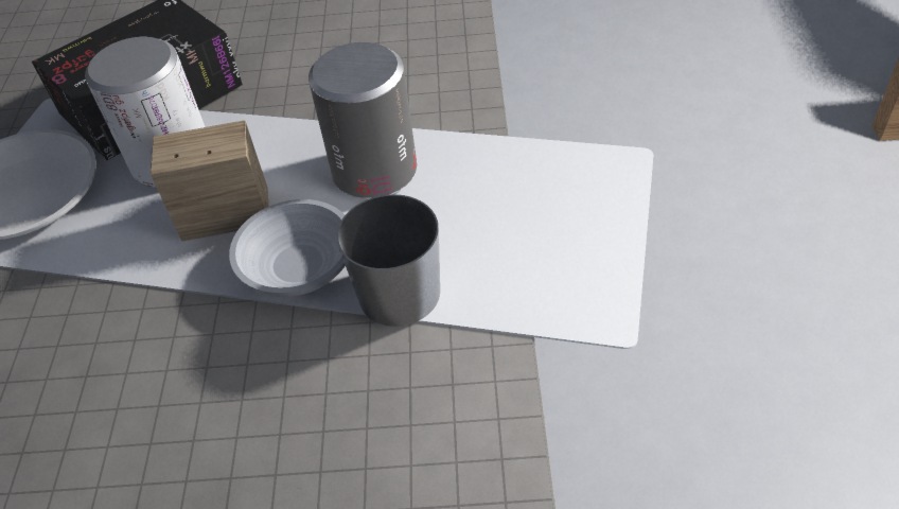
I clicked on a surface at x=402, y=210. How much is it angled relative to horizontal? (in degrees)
86 deg.
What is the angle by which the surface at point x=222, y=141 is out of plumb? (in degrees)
90 deg.
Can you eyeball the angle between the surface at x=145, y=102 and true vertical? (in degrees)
0 deg.
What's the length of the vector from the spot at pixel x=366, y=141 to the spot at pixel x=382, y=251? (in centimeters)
8.7 centimeters.
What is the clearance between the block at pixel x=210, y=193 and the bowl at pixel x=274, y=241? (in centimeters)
0.7 centimeters.
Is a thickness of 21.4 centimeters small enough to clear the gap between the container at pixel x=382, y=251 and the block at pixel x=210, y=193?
No.
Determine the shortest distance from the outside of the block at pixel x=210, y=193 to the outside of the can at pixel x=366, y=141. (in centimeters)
5.6 centimeters.
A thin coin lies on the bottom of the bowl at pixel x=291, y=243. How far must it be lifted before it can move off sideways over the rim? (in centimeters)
2.3 centimeters.
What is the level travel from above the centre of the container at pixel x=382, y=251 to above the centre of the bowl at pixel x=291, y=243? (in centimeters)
8.8 centimeters.
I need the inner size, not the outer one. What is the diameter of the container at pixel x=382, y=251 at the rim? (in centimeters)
6.9 centimeters.
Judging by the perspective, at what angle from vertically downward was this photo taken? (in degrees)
41 deg.
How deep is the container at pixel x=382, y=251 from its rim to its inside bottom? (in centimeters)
6.3 centimeters.
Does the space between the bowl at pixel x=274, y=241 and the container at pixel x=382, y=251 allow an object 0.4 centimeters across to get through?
Yes.
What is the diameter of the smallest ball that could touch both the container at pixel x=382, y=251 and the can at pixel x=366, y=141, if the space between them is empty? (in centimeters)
6.6 centimeters.
